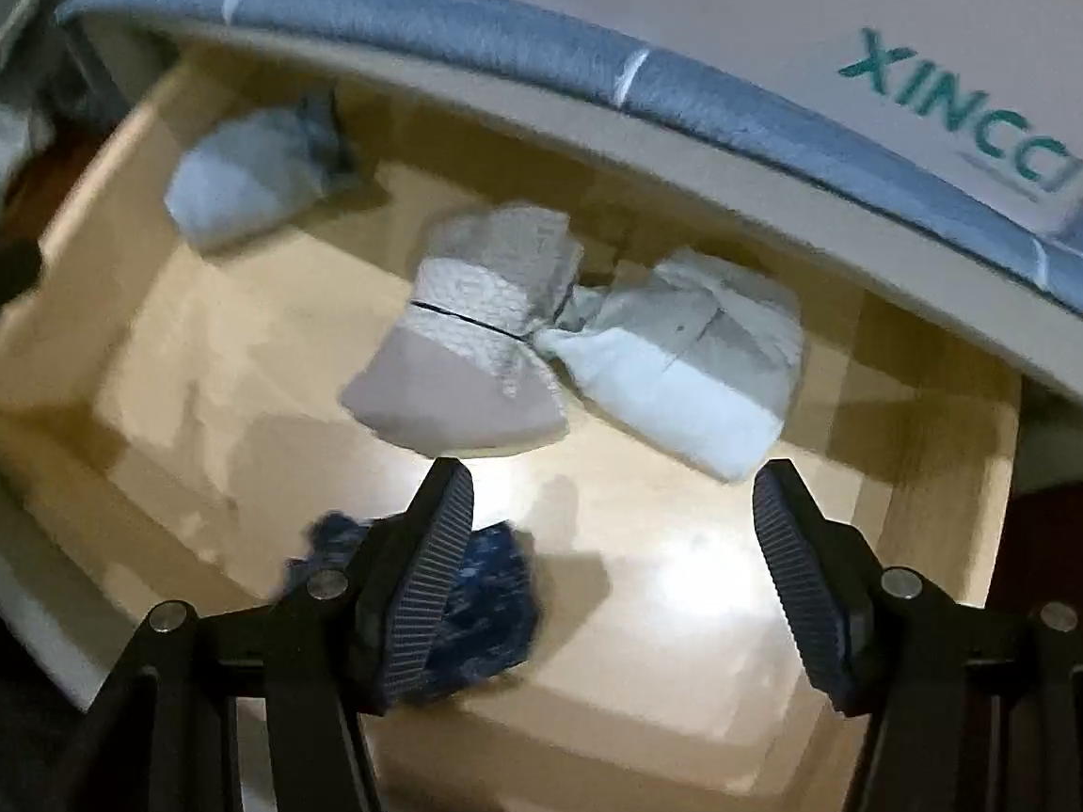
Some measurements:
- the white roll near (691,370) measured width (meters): 0.096
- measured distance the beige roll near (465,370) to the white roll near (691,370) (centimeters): 8.5
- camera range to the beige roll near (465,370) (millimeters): 205
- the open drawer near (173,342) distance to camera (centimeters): 22.7
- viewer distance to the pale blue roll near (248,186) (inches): 8.8
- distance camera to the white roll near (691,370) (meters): 0.221
